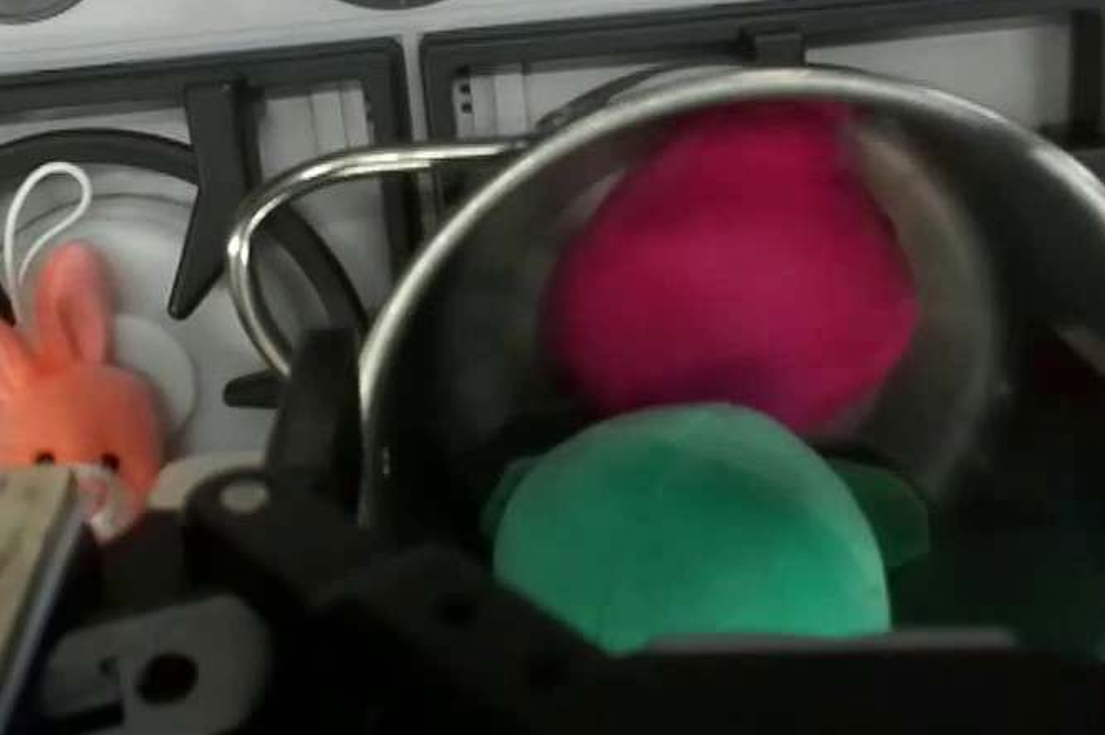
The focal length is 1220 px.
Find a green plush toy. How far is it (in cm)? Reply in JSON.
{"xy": [683, 532], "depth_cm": 16.9}
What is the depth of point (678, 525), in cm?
16.9
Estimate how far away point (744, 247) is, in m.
0.199
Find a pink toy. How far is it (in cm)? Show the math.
Pixel: (728, 292)
Opposite edges: (570, 244), (910, 278)
Size in pixels = sqrt((910 - 570)**2 + (278 - 244)**2) = 342 px
Real size ~ 5.7 cm
Distance from the camera = focal length * real size / size in pixels = 1220 * 5.7 / 342 = 20.3 cm
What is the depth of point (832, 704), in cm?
8.9
